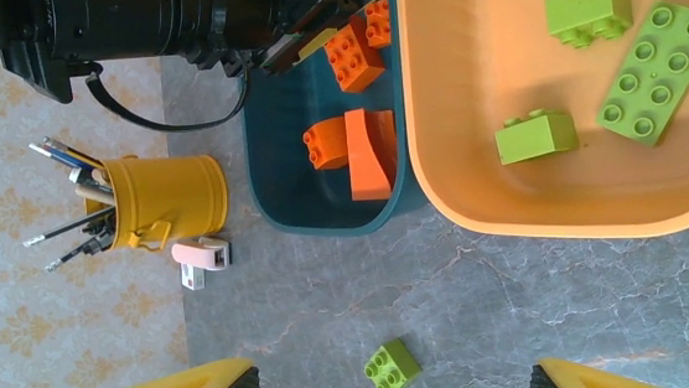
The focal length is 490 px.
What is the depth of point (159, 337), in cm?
68.2
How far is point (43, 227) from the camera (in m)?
0.583
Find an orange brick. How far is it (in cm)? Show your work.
Position in the image: (357, 65)
Opposite edges: (331, 65), (371, 47)
Span in pixels = sqrt((371 - 331)**2 + (65 - 47)**2) = 44 px
Physical span ~ 3.4 cm
Depth = focal length * physical span / span in pixels = 490 * 3.4 / 44 = 37.9 cm
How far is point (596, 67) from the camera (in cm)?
25.7
